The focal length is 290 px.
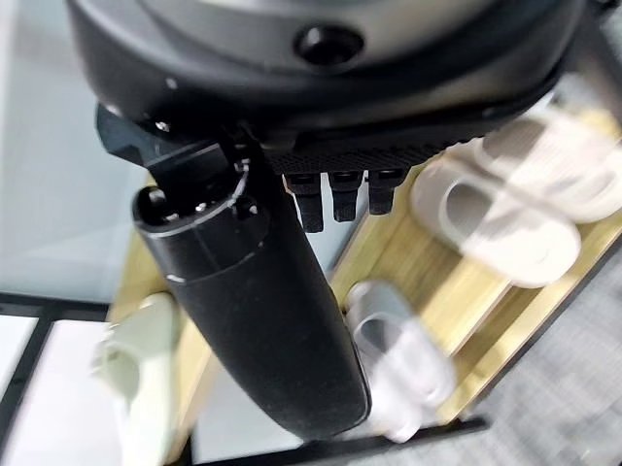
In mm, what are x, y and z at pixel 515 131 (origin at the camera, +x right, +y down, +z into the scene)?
(251, -136, 356)

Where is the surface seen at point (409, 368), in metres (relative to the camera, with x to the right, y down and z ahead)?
(0.151, 0.191, 0.443)

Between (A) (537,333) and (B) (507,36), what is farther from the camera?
(A) (537,333)

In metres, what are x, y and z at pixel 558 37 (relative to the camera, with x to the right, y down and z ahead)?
(0.036, -0.030, 0.042)

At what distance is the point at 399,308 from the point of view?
0.488 metres

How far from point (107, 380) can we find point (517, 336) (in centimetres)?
61.0

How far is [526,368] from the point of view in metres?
0.542

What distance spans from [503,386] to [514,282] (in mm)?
336

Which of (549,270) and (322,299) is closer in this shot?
(322,299)

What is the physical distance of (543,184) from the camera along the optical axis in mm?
329

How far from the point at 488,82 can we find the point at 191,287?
0.064m

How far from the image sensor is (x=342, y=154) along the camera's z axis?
65mm

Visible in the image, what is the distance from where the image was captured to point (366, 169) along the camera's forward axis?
0.077 meters

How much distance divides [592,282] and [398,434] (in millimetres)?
410

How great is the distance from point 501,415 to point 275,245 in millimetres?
702

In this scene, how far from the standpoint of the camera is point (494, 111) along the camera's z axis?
0.165 ft

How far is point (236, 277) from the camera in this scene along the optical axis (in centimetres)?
6.1

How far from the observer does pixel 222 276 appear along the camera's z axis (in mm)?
60

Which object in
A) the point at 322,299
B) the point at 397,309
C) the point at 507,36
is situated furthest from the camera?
the point at 397,309

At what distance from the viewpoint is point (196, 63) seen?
4.1 centimetres

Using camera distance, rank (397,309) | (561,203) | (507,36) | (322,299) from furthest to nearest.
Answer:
(397,309) → (561,203) → (322,299) → (507,36)

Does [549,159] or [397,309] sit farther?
[397,309]

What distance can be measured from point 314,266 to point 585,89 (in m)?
0.322
